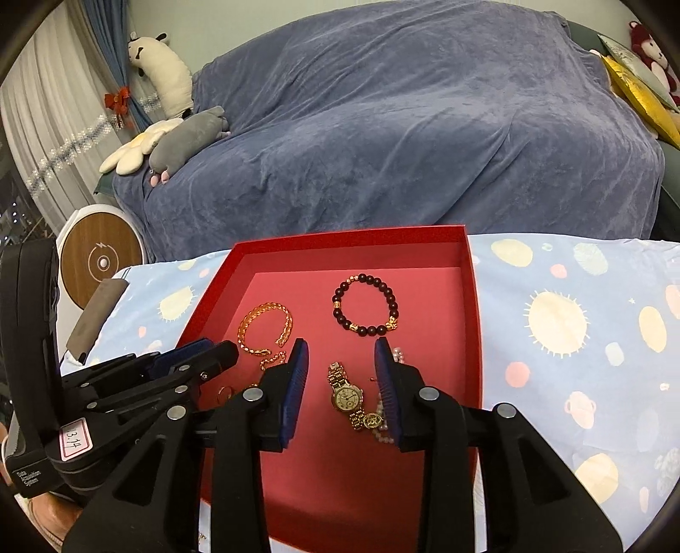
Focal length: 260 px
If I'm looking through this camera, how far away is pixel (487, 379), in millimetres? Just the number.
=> 157
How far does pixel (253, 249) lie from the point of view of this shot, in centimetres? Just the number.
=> 27.6
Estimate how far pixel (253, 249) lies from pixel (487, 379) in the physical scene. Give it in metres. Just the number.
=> 0.256
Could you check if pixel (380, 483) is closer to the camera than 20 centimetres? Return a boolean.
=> True
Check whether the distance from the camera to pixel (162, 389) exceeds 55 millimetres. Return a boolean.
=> True
